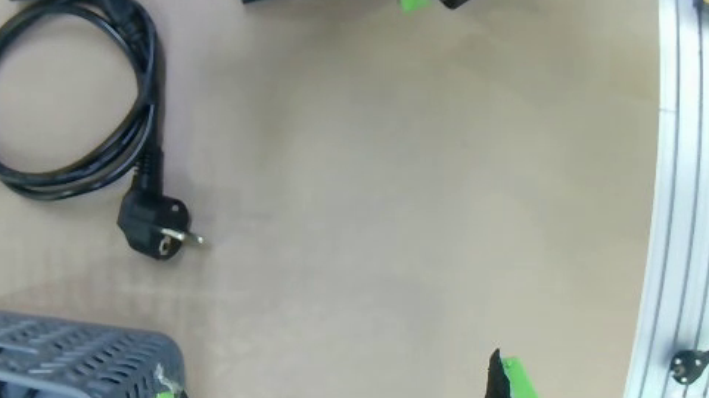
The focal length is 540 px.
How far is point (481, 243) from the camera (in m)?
0.32
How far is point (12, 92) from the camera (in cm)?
31.1
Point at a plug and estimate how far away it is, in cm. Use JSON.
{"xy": [154, 223], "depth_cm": 29.2}
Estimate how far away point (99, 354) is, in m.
0.27
